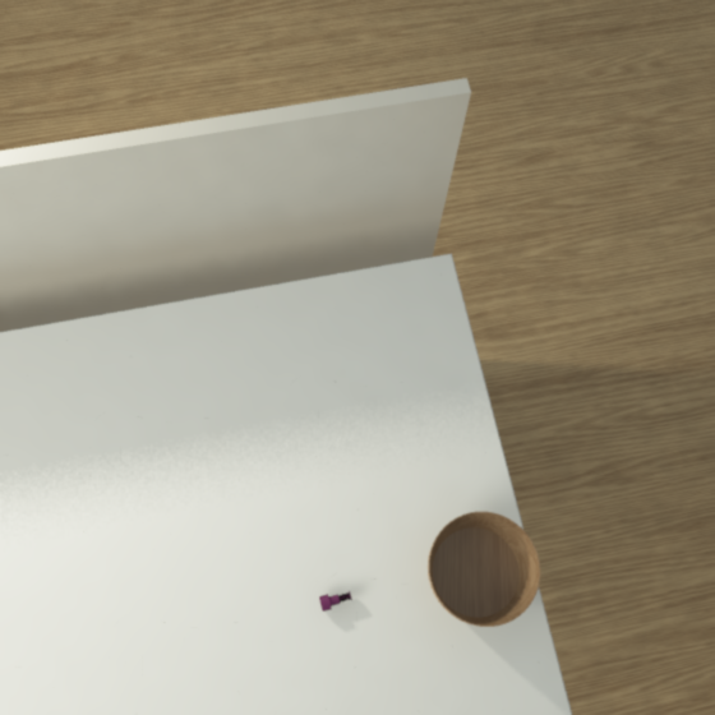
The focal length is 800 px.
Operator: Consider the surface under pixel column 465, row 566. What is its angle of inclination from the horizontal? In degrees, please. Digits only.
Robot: 0
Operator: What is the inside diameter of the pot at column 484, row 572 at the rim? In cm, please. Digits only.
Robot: 12.7
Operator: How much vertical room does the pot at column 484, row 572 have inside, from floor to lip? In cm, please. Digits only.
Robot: 6.4
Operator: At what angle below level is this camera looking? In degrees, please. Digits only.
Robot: 71
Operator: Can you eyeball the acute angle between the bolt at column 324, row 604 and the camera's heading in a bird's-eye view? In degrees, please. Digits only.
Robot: 72
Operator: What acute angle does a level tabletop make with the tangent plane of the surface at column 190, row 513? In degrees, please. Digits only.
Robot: 0
